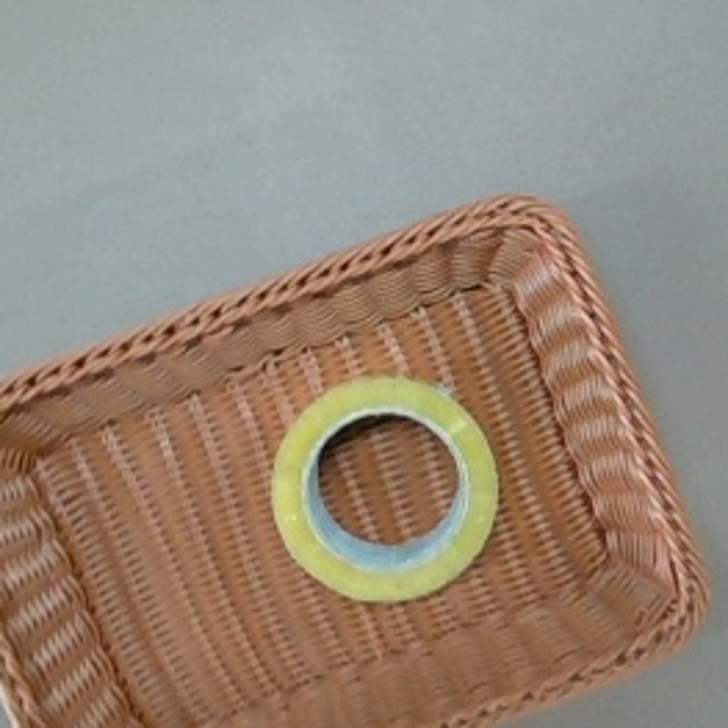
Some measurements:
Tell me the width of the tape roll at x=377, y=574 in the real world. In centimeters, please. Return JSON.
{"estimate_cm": 11.0}
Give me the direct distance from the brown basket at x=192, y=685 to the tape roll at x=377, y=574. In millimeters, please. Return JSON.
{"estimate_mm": 132}
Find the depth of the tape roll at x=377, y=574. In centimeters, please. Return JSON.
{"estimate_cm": 52.7}
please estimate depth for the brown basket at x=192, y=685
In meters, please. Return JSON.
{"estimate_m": 0.574}
